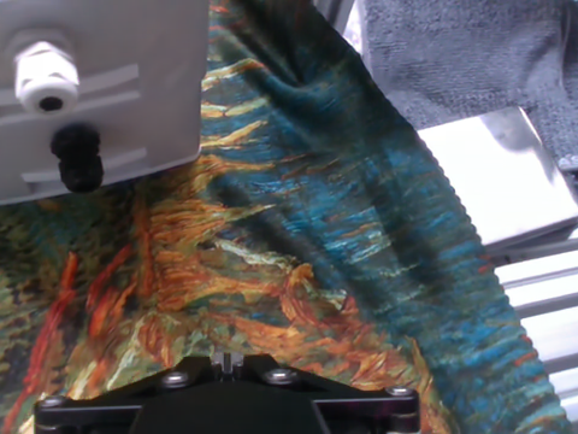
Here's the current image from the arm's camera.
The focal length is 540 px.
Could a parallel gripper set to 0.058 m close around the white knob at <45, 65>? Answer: Yes.
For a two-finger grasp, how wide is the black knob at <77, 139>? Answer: About 0.022 m across.
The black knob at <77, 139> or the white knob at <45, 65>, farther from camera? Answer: The black knob.
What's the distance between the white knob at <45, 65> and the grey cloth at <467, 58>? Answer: It comes to 0.352 m.
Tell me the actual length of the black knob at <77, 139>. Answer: Estimated 0.040 m.
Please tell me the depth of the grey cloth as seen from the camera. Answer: I'd say 0.452 m.
